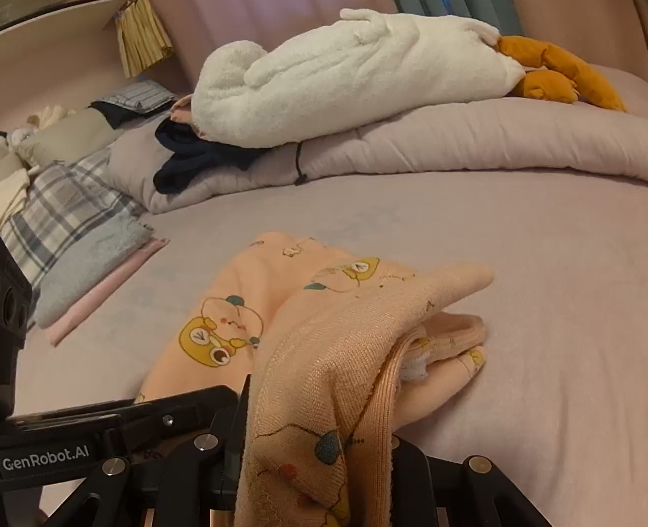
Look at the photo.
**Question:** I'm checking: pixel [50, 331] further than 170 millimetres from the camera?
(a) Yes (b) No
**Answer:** a

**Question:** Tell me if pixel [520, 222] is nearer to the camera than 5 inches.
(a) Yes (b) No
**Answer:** b

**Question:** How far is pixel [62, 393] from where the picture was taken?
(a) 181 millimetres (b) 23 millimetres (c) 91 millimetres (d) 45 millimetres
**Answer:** a

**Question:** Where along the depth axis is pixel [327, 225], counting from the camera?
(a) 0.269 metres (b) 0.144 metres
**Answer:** a

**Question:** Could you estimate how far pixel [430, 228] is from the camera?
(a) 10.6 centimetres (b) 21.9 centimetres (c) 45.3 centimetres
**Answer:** b

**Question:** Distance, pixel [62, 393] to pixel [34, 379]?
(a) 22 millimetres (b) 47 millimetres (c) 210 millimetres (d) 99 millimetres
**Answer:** d

